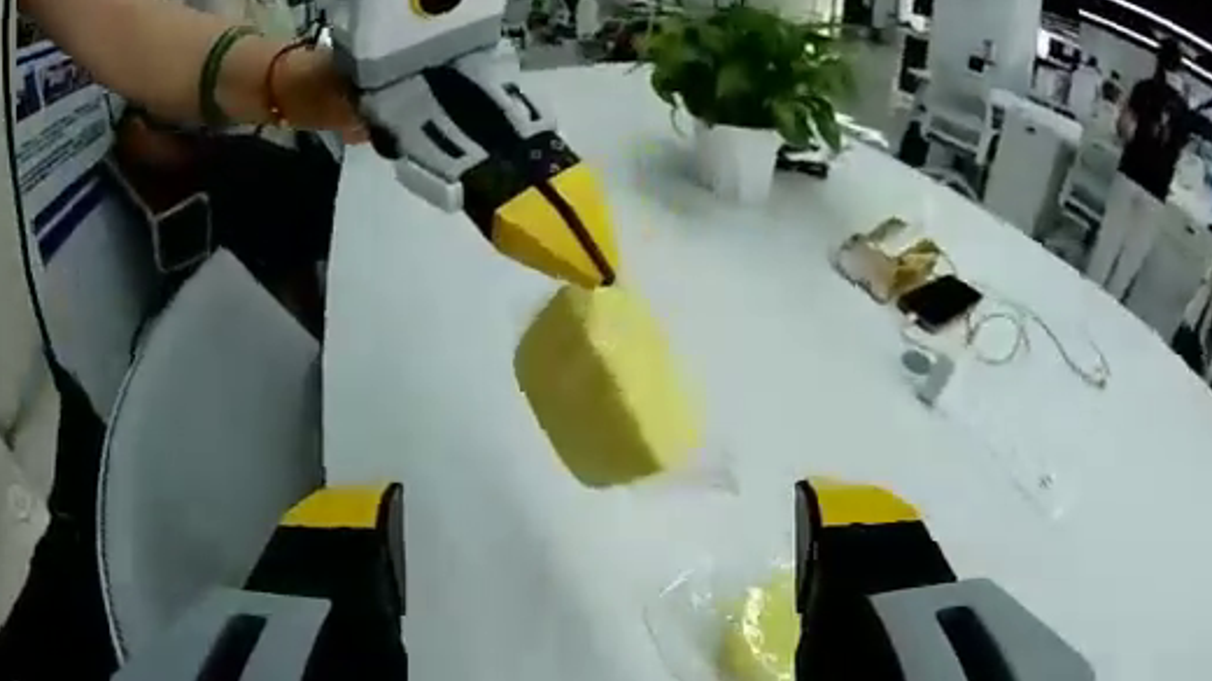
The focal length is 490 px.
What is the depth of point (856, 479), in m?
0.36
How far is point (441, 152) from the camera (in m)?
0.19
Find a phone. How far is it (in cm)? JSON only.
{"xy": [945, 297], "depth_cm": 54.1}
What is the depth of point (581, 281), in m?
0.19
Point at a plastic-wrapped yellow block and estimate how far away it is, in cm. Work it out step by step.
Location: (597, 374)
Opposite edges: (561, 289), (642, 478)
Size in the image = √((642 − 561)² + (478 − 289)²) = 206 px
Physical size ≈ 8.4 cm
Depth = focal length × physical size ÷ size in the image = 490 × 8.4 ÷ 206 = 20.0 cm
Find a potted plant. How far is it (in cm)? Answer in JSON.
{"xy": [763, 80], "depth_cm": 66.3}
